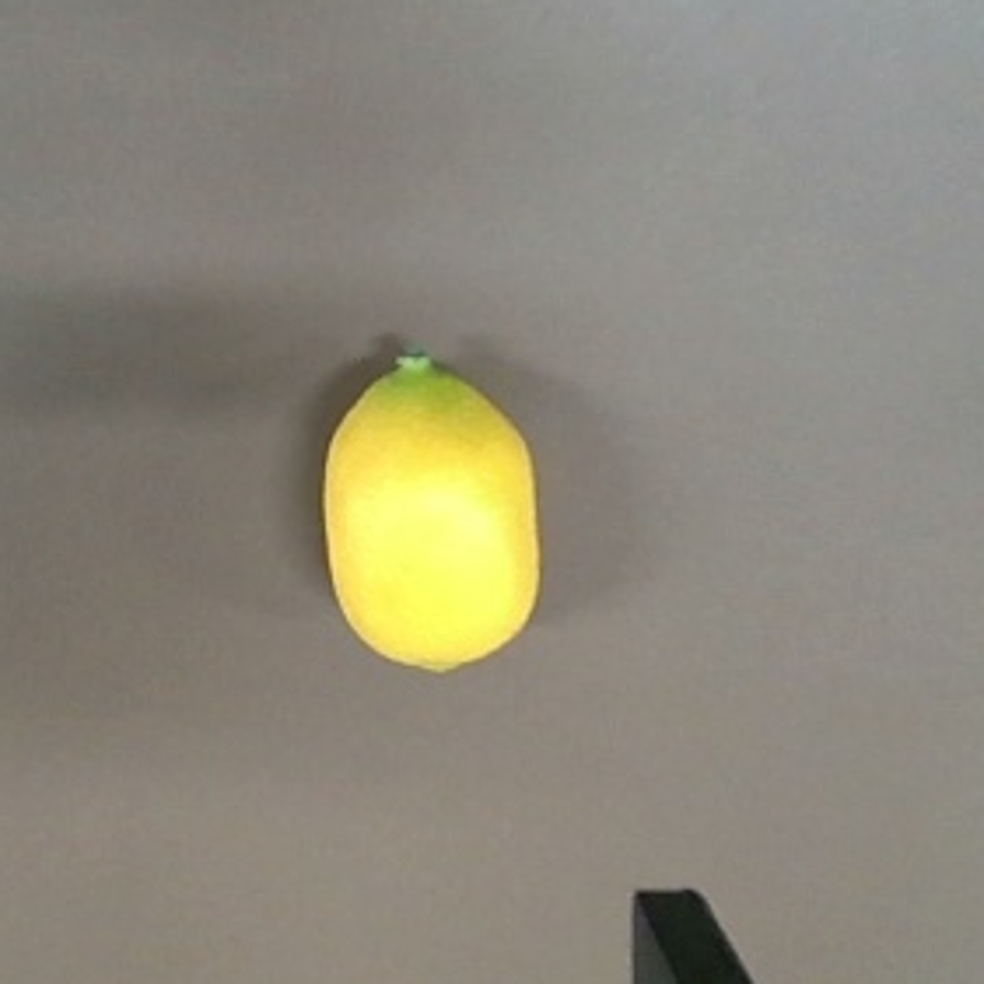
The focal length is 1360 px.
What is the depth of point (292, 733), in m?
0.468
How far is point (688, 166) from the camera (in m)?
0.380
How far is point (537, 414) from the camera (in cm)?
41.4
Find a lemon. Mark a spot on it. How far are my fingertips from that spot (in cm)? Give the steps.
Where the fingertips would meet: at (238, 912), depth ≈ 16.4 cm
Lemon: at (432, 474), depth ≈ 36.6 cm
Forward = object depth - fingertip depth = 36.6 - 16.4 = 20.2 cm
Right of the fingertips ≈ 3.9 cm
Down from the fingertips ≈ -4.5 cm
Total distance = √(forward² + right² + down²) = √(20.2² + 3.9² + (-4.5)²) = 21.1 cm
